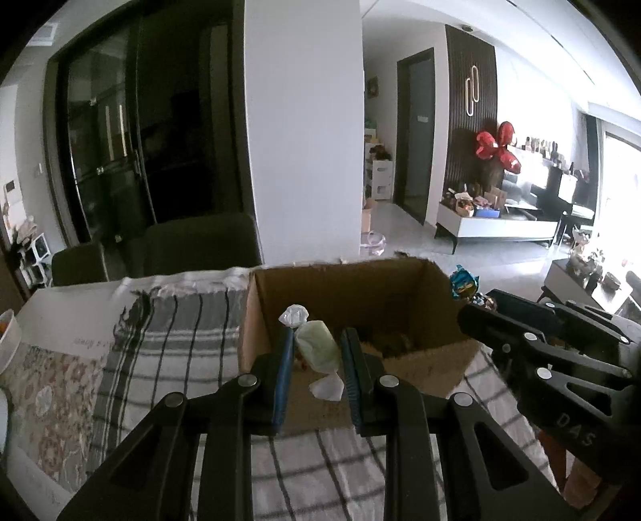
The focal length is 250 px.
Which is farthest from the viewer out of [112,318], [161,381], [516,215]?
[516,215]

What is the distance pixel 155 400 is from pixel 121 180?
151.0 centimetres

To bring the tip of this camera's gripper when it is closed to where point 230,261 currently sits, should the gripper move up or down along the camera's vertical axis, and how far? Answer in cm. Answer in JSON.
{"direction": "up", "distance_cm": 6.2}

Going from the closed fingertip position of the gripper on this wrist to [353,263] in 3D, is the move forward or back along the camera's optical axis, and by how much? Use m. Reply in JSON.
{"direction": "forward", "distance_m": 0.167}

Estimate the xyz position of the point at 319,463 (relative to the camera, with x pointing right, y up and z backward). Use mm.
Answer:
(2, -221, -223)

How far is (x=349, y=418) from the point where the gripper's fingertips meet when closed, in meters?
0.176

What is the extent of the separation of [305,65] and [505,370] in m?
1.326

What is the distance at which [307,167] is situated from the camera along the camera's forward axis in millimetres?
1184

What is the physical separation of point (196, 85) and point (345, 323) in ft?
4.972

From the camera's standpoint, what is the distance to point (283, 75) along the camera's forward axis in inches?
35.31

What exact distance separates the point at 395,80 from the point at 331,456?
12.283 feet

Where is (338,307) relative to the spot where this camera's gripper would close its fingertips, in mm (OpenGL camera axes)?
(28, -13, -200)

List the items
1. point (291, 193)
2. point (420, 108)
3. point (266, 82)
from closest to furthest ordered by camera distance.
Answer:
point (266, 82), point (291, 193), point (420, 108)

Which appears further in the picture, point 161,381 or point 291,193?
point 291,193

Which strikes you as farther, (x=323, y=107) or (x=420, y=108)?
(x=420, y=108)

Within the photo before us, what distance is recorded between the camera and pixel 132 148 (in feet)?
3.318

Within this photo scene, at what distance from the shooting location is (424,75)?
1926mm

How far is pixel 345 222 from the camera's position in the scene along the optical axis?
139.4 cm

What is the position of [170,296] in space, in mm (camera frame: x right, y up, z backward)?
(-336, -55, -488)

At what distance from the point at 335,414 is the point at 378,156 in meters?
3.657

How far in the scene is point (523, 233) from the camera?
6.687 feet

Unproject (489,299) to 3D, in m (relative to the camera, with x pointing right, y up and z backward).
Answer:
(0.098, -0.015, -0.116)

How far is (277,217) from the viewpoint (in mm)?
1315

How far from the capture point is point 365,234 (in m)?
1.822

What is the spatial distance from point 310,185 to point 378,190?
2393 millimetres

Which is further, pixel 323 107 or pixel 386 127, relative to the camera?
pixel 386 127

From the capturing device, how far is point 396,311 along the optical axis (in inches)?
13.61
